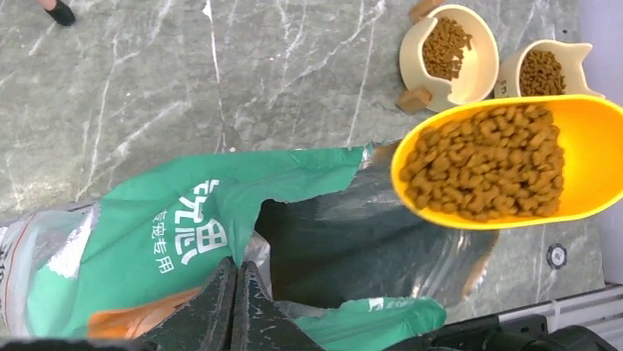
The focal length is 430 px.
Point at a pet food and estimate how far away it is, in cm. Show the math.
Pixel: (481, 172)
Edge pixels: (477, 113), (485, 220)
Size in pixels = √((485 - 477)² + (220 - 113)²) = 107 px
Real size ≈ 4.9 cm
Depth = focal length · real size / size in pixels = 430 · 4.9 / 107 = 19.7 cm
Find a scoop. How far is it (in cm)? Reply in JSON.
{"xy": [616, 150], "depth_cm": 20.6}
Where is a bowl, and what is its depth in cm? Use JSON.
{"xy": [469, 87], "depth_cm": 56.7}
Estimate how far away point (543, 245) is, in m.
0.644
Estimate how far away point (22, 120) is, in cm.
43.2
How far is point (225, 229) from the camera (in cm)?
14.5
